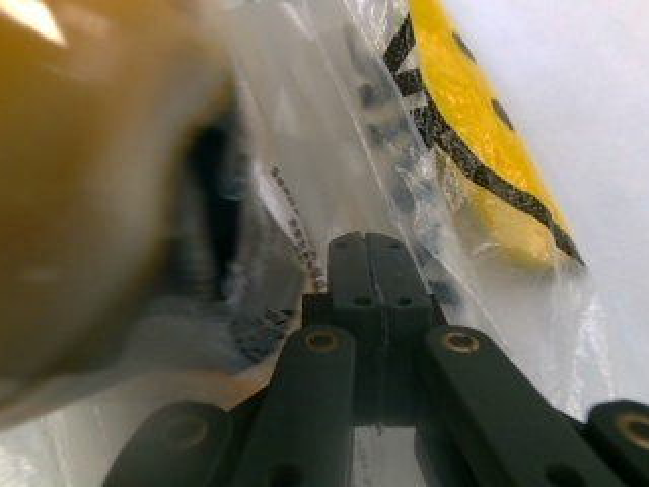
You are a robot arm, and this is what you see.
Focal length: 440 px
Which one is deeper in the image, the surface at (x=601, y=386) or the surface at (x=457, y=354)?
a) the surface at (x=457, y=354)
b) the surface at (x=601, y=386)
b
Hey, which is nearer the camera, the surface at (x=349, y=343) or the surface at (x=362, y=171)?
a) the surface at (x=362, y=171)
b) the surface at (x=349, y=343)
b
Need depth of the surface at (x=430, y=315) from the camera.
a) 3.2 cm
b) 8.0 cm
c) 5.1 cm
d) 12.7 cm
b
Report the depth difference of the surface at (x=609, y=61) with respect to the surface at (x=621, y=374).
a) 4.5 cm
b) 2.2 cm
a
